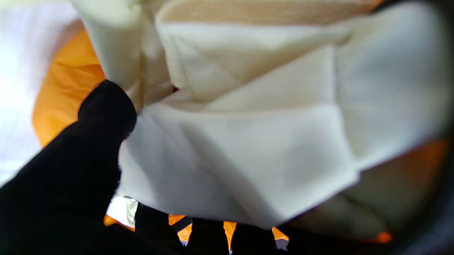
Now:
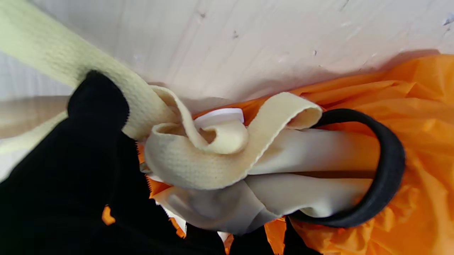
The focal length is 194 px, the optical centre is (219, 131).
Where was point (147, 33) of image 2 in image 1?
out of view
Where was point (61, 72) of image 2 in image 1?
out of view
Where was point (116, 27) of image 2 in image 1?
out of view
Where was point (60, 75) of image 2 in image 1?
out of view
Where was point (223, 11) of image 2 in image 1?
out of view
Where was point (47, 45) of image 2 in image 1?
out of view
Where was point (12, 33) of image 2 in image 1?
out of view
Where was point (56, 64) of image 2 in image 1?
out of view
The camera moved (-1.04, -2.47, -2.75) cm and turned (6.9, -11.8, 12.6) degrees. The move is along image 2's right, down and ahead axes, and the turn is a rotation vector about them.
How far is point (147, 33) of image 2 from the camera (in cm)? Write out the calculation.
In image 1: out of view, so can't triangulate
Depth by eye ≈ 8.3 cm
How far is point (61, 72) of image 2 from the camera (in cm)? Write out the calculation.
In image 1: out of view, so can't triangulate
Depth by eye ≈ 8.8 cm
